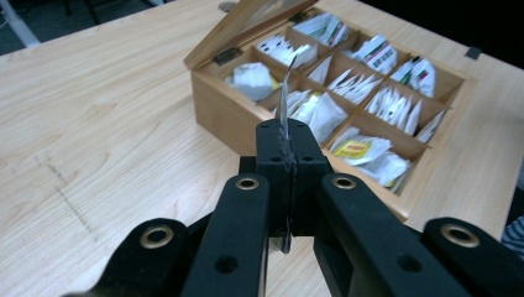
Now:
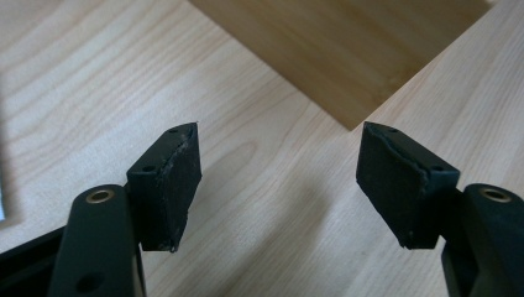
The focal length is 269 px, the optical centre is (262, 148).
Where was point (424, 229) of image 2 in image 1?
on the gripper
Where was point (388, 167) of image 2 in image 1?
on the gripper
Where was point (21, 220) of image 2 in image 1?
out of view
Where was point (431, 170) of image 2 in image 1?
on the gripper
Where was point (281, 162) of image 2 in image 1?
hidden
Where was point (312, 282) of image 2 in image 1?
out of view
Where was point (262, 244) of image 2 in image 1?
out of view
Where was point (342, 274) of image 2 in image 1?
out of view
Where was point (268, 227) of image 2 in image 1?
out of view
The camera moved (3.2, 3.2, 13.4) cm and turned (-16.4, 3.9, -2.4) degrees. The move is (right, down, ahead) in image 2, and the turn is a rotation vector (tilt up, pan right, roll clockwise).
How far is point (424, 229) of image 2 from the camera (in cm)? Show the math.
In image 1: it moves with the camera, so can't triangulate
Depth ~ 6.8 cm
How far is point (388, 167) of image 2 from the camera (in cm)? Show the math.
In image 1: it moves with the camera, so can't triangulate
Depth ~ 7.7 cm
